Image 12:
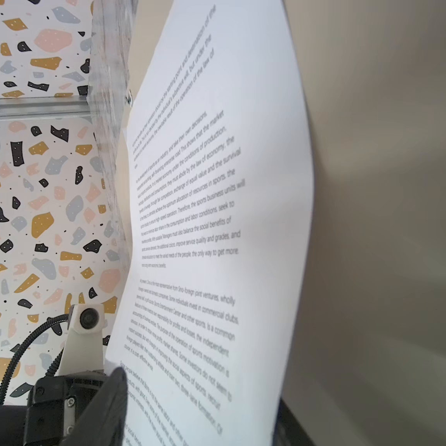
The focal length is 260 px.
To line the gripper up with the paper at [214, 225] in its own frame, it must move 1.2 inches up.
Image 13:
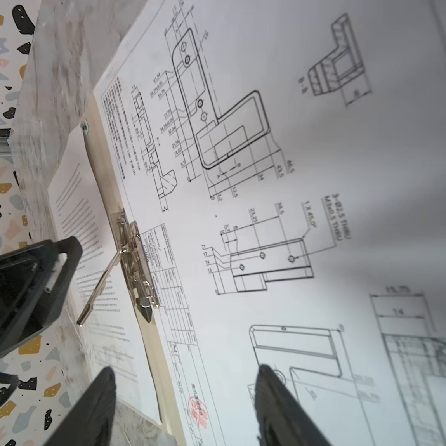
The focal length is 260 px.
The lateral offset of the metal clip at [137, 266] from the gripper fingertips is 1.6 inches left.
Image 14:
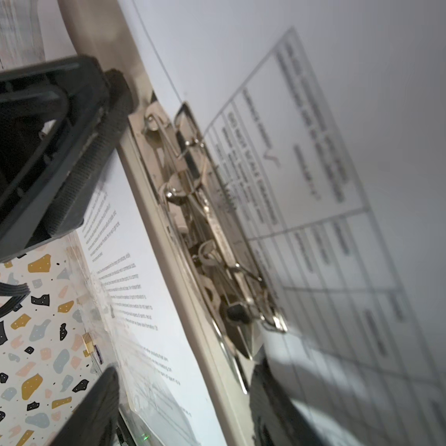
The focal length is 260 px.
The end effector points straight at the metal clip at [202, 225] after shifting 0.3 inches right and 1.8 inches up.
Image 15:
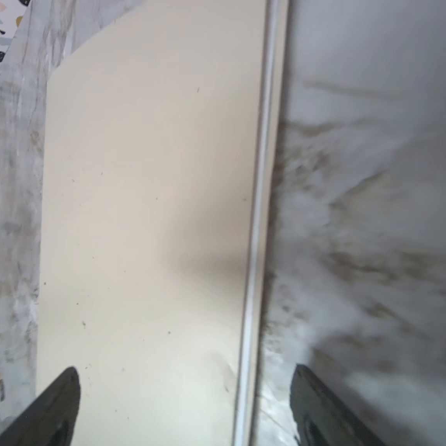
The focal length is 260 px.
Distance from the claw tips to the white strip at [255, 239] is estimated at 2.3 inches.
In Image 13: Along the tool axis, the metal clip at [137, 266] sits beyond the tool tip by 5.3 inches.
